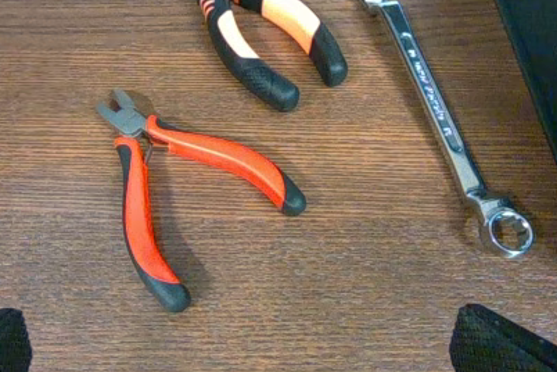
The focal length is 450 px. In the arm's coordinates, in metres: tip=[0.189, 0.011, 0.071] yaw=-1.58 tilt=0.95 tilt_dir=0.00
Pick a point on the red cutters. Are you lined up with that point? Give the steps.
Red cutters: at (137, 210)
Where the gripper would land if lowered vertically: (244, 367)
Error right in the image: about -0.044 m
Error up in the image: about 0.059 m
Image right, in the arm's axes = (cos(yaw), sin(yaw)) = (cos(-1.58), sin(-1.58)) = (-0.009, -1.000)
Image up, in the arm's axes = (-sin(yaw), cos(yaw)) = (1.000, -0.009)
Move = error right * image right + error up * image up = -0.044 * (-0.009, -1.000) + 0.059 * (1.000, -0.009) = (0.059, 0.043) m
Target = tip + move = (0.189, 0.011) + (0.059, 0.043) = (0.248, 0.054) m
Distance to move = sqrt(0.059^2 + 0.043^2) = 0.073 m
Lined up (within 0.02 m)? 0.073 >= 0.02, so no
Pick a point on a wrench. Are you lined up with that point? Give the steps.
Wrench: at (444, 108)
Where the gripper would land if lowered vertically: (244, 367)
Error right in the image: about 0.095 m
Error up in the image: about 0.112 m
Image right, in the arm's axes = (cos(yaw), sin(yaw)) = (cos(-1.58), sin(-1.58)) = (-0.009, -1.000)
Image up, in the arm's axes = (-sin(yaw), cos(yaw)) = (1.000, -0.009)
Move = error right * image right + error up * image up = 0.095 * (-0.009, -1.000) + 0.112 * (1.000, -0.009) = (0.111, -0.096) m
Target = tip + move = (0.189, 0.011) + (0.111, -0.096) = (0.300, -0.085) m
Distance to move = sqrt(0.111^2 + (-0.096)^2) = 0.147 m
Lined up (within 0.02 m)? 0.147 >= 0.02, so no
